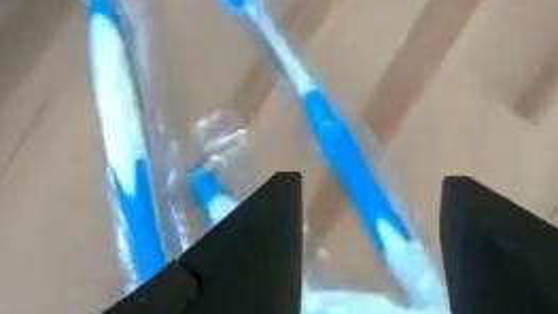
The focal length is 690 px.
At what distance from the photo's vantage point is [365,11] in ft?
0.799

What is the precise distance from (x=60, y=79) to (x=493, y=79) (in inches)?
6.02

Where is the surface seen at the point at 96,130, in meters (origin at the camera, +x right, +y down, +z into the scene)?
(-0.061, -0.009, 0.235)

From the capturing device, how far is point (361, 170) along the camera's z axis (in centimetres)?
24.3

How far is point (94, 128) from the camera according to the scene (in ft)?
0.770

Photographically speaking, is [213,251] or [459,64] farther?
[459,64]

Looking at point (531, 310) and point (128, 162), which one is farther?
point (128, 162)

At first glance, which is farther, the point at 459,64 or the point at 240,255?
the point at 459,64

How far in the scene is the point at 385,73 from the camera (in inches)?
9.61

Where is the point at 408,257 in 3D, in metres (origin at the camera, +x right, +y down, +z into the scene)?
(0.046, 0.035, 0.243)

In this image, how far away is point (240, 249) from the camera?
80mm

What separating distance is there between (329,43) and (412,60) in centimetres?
3.1

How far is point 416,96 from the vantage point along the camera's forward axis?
245mm

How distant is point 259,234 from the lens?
0.084m

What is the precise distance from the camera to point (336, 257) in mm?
242

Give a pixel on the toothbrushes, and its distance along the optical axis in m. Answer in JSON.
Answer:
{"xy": [346, 158], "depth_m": 0.242}

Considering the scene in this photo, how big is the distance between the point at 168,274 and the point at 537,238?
4.3 cm

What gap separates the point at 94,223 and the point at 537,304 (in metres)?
0.186
